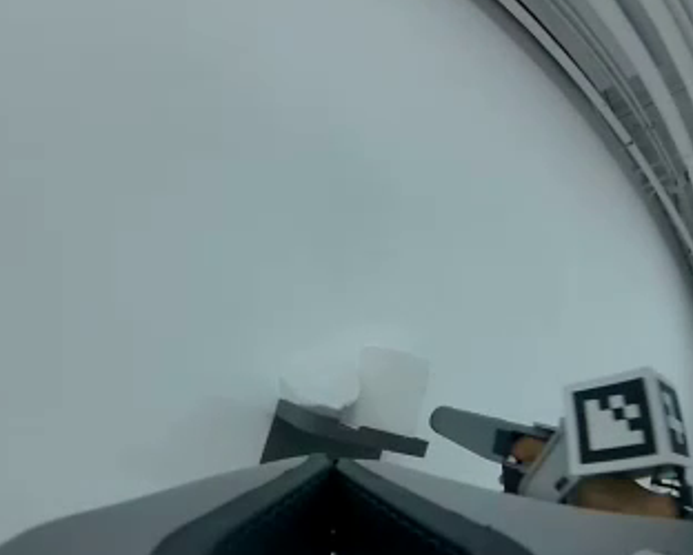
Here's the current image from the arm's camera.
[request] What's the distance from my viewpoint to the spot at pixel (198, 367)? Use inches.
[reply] 13.8 inches from the camera.
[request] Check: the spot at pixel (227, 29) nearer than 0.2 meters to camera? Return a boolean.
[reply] false
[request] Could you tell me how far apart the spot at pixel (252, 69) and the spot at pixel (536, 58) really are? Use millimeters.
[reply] I'd say 1286 millimeters.
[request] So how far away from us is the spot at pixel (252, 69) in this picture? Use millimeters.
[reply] Maybe 481 millimeters.
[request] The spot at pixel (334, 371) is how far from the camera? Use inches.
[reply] About 16.8 inches.
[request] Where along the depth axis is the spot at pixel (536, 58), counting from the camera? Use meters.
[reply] Somewhere near 1.162 meters.
